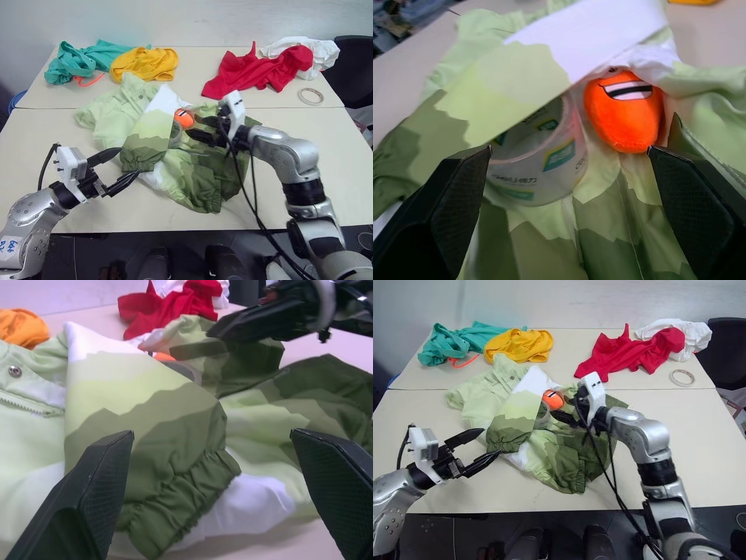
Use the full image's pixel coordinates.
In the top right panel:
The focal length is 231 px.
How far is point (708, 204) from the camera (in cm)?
6.3
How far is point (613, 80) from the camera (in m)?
0.149
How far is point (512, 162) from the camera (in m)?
0.115
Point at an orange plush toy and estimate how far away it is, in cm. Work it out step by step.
Location: (625, 111)
Edge pixels: (621, 72), (628, 152)
Span in the image = sqrt((628 - 621)^2 + (152 - 72)^2) = 80 px
Real span: about 5.3 cm
Depth = focal length * real span / span in the image = 231 * 5.3 / 80 = 15.3 cm
